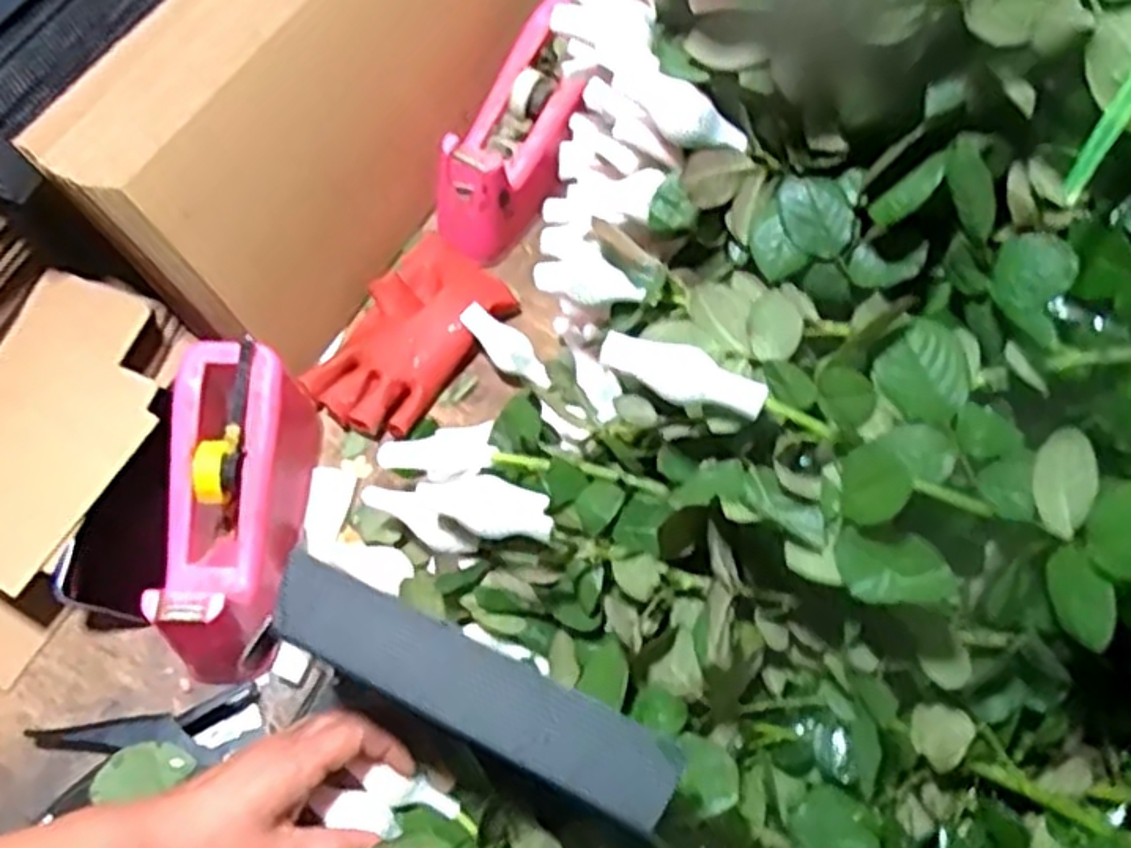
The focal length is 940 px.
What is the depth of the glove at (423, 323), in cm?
71.1
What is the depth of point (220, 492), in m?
0.580
